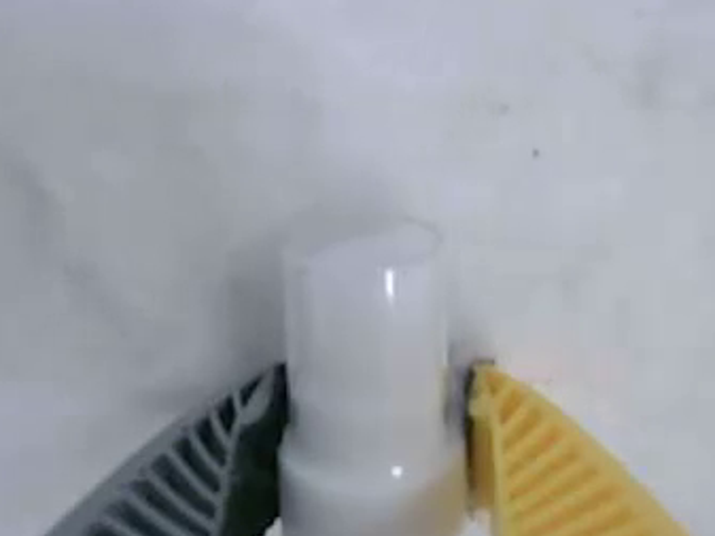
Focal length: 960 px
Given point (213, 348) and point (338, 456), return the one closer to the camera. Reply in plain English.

Point (338, 456) is the nearer one.

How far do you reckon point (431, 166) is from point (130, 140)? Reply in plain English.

Around 39 millimeters, point to point.

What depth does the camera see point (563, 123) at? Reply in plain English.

Its depth is about 124 millimeters.

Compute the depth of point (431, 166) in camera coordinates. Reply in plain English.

Its depth is about 125 millimeters.

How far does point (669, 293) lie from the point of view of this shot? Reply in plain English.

Depth: 134 millimeters.

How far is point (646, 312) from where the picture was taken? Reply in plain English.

135 millimeters from the camera.

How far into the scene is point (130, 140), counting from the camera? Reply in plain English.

Point (130, 140) sits about 124 millimeters away.

